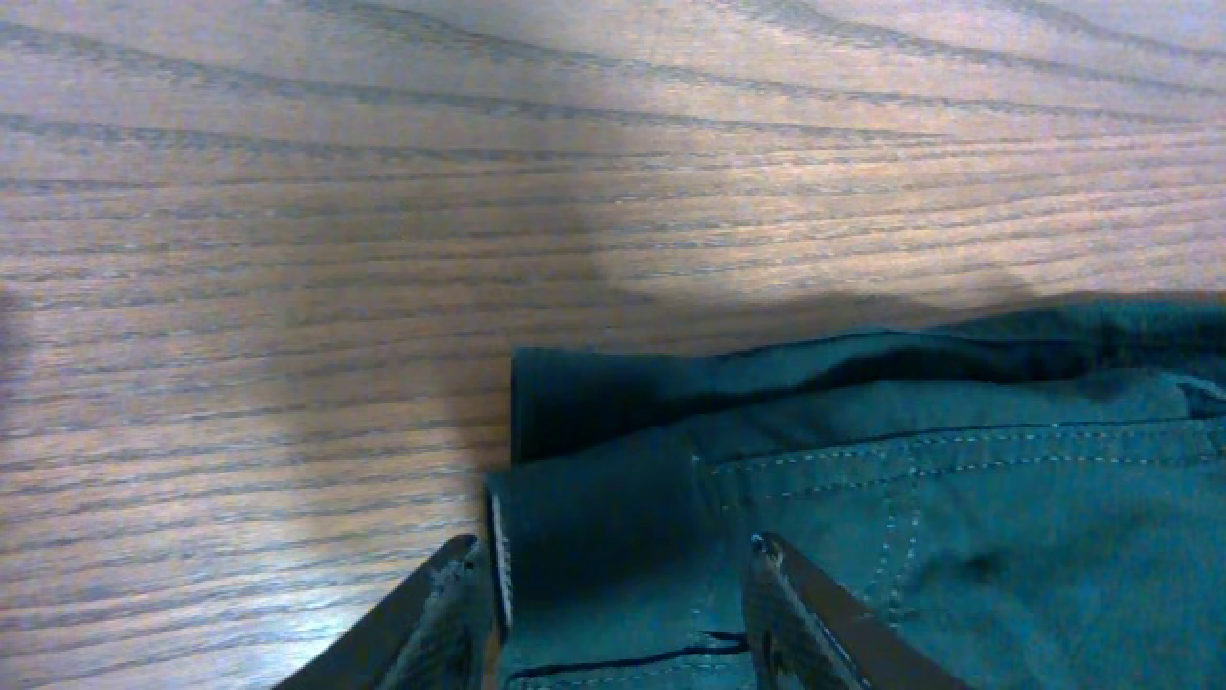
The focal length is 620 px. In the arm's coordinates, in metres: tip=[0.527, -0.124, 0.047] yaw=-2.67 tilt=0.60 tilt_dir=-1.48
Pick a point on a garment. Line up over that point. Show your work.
Garment: at (977, 459)
Where the gripper would land: (580, 533)
Gap right in the picture ≈ 0.095 m
Gap up in the picture ≈ 0.013 m
Picture right, in the arm's axes = (cos(yaw), sin(yaw)) = (cos(-2.67), sin(-2.67)) = (-0.891, -0.454)
Picture up, in the arm's axes = (-sin(yaw), cos(yaw)) = (0.454, -0.891)
Move = gap right × picture right + gap up × picture up = 0.095 × (-0.891, -0.454) + 0.013 × (0.454, -0.891) = (-0.079, -0.055) m
Target = tip + move = (0.527, -0.124) + (-0.079, -0.055) = (0.448, -0.179) m
Distance to move = √((-0.079)² + (-0.055)²) = 0.096 m
Already lined up (within 0.02 m)? 0.096 ≥ 0.02, so no
